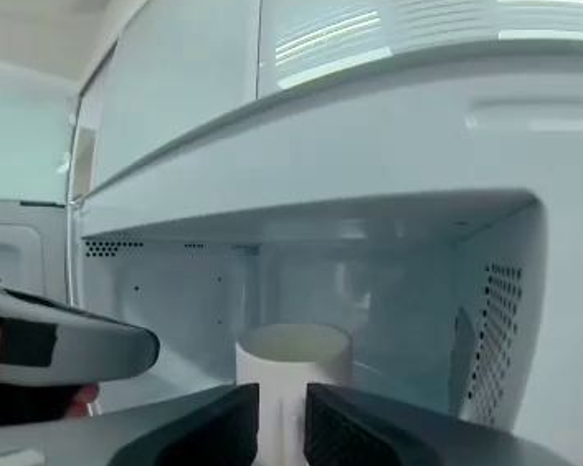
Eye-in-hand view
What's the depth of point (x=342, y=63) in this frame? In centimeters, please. Approx. 41.9 centimeters.
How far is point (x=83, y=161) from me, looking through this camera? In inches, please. Approx. 81.2 inches.
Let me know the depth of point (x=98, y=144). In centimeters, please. Approx. 131.2 centimeters.
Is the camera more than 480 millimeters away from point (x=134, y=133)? Yep.
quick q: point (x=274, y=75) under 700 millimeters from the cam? Yep.
